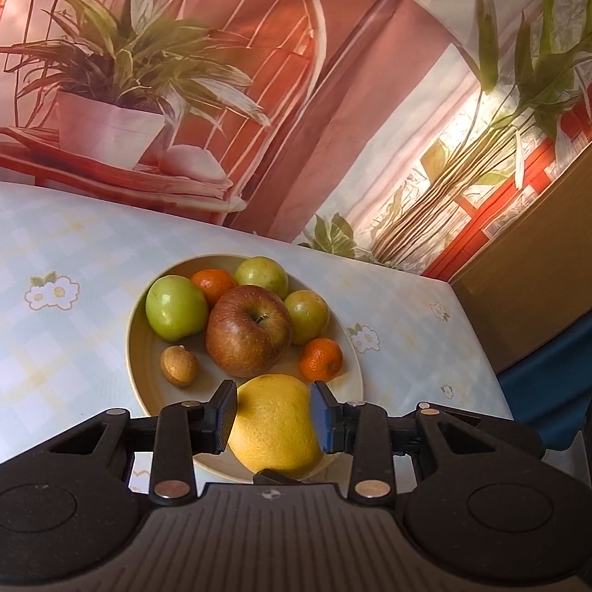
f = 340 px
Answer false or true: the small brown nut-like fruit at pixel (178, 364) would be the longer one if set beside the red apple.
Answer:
false
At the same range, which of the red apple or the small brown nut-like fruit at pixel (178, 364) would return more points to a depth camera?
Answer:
the red apple
